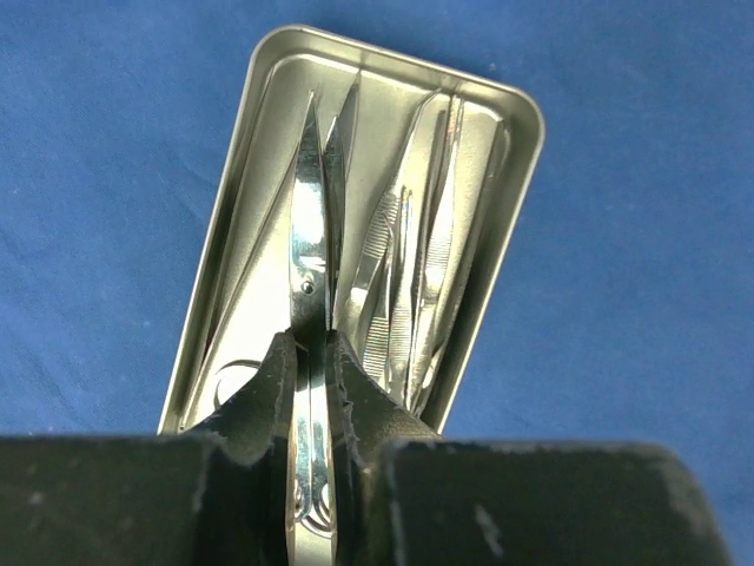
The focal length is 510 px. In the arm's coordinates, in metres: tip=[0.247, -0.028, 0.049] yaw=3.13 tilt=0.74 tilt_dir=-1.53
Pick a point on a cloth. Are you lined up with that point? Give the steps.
Cloth: at (28, 118)
Going straight down, the gripper lands at: (319, 317)
Offset right in the picture ≈ -0.101 m
Offset up in the picture ≈ 0.070 m
Picture right, in the arm's axes = (cos(yaw), sin(yaw)) = (cos(3.13), sin(3.13)) = (-1.000, 0.012)
Picture up, in the arm's axes = (-sin(yaw), cos(yaw)) = (-0.012, -1.000)
Move = offset right × picture right + offset up × picture up = -0.101 × (-1.000, 0.012) + 0.070 × (-0.012, -1.000) = (0.100, -0.071) m
Goal = tip + move = (0.247, -0.028) + (0.100, -0.071) = (0.347, -0.099) m
Distance to move = √(0.100² + (-0.071)²) = 0.123 m
Lined up (within 0.02 m)? 0.123 ≥ 0.02, so no
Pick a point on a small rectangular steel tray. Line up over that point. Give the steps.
Small rectangular steel tray: at (305, 59)
Going straight down, the gripper lands at: (319, 317)
Offset right in the picture ≈ -0.004 m
Offset up in the picture ≈ 0.087 m
Picture right, in the arm's axes = (cos(yaw), sin(yaw)) = (cos(3.13), sin(3.13)) = (-1.000, 0.012)
Picture up, in the arm's axes = (-sin(yaw), cos(yaw)) = (-0.012, -1.000)
Move = offset right × picture right + offset up × picture up = -0.004 × (-1.000, 0.012) + 0.087 × (-0.012, -1.000) = (0.003, -0.087) m
Goal = tip + move = (0.247, -0.028) + (0.003, -0.087) = (0.250, -0.115) m
Distance to move = √(0.003² + (-0.087)²) = 0.087 m
Lined up before the move (within 0.02 m)? 0.087 ≥ 0.02, so no
